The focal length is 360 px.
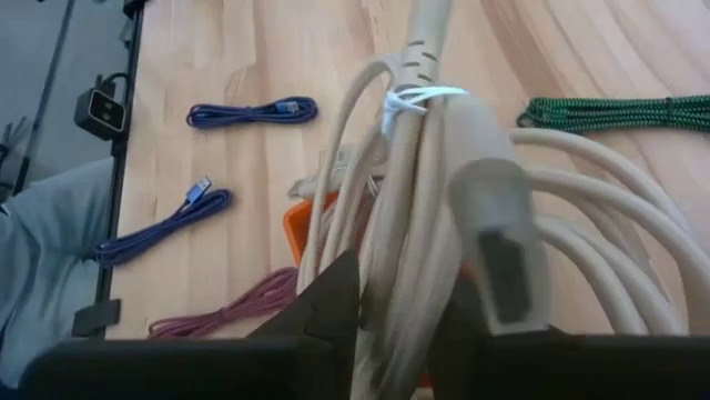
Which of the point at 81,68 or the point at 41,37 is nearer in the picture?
the point at 81,68

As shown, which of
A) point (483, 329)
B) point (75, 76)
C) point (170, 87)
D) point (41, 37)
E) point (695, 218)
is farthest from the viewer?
point (41, 37)

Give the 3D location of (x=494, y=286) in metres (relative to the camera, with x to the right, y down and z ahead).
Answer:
(0.025, 0.014, 0.062)

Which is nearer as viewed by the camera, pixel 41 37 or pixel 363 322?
pixel 363 322

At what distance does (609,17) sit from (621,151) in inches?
4.97

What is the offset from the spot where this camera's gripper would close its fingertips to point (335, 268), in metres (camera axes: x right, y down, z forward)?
(-0.015, -0.003, -0.022)

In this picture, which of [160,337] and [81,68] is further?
[81,68]

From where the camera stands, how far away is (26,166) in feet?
7.012

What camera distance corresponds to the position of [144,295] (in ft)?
1.192

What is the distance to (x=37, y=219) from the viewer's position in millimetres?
719

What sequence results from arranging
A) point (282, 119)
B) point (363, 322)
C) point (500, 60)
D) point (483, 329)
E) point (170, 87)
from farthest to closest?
1. point (170, 87)
2. point (282, 119)
3. point (500, 60)
4. point (363, 322)
5. point (483, 329)

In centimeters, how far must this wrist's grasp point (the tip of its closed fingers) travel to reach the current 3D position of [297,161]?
26.2

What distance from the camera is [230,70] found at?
17.34 inches

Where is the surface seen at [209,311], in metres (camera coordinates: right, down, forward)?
(-0.132, 0.100, 0.331)

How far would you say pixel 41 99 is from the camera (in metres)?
2.355

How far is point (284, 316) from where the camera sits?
0.064 m

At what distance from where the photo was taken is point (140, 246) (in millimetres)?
378

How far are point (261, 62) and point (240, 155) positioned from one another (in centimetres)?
12.3

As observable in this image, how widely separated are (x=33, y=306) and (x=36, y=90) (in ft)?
8.364

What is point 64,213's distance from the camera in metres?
0.745

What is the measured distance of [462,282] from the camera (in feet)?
0.262

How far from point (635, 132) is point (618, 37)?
8.9 centimetres

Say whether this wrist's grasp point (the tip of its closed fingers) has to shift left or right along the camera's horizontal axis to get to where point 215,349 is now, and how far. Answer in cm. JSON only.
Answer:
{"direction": "left", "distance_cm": 2.4}

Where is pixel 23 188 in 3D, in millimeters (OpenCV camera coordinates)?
(-1893, -83, 2056)

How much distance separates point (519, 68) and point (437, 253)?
0.964 feet

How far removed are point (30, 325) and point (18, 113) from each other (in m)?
2.538

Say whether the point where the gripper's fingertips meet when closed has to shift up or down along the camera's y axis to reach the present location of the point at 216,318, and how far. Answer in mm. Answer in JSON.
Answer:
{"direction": "down", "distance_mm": 84}
